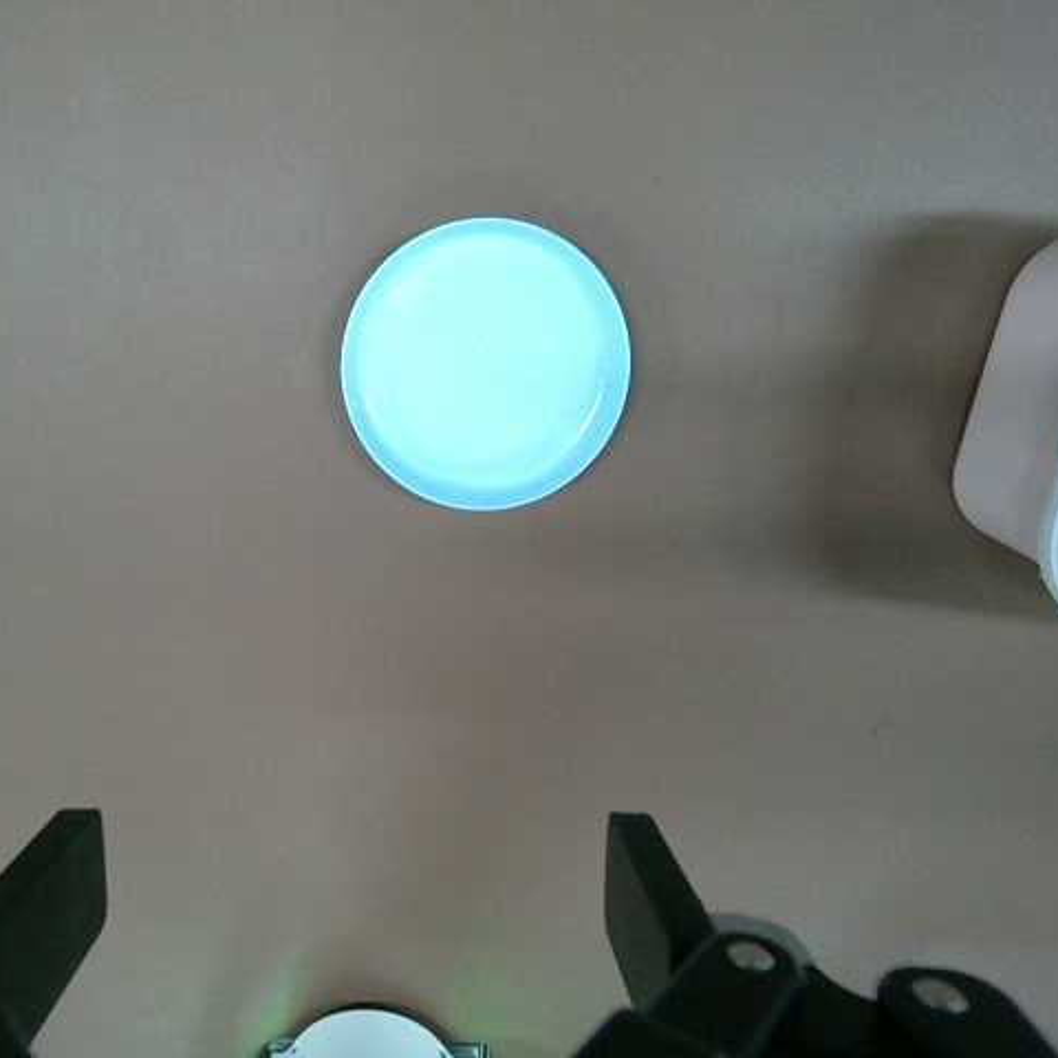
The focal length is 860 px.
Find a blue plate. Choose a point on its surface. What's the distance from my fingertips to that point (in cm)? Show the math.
Where the fingertips would meet: pixel (354, 861), depth ≈ 16.4 cm
Blue plate: pixel (486, 342), depth ≈ 55.6 cm
Forward = object depth − fingertip depth = 55.6 − 16.4 = 39.2 cm
Right of the fingertips ≈ 6.1 cm
Down from the fingertips ≈ -18.9 cm
Total distance = √(forward² + right² + down²) = √(39.2² + 6.1² + (-18.9)²) = 43.9 cm
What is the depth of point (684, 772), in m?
0.640
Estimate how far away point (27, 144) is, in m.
0.540
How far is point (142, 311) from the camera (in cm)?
56.5
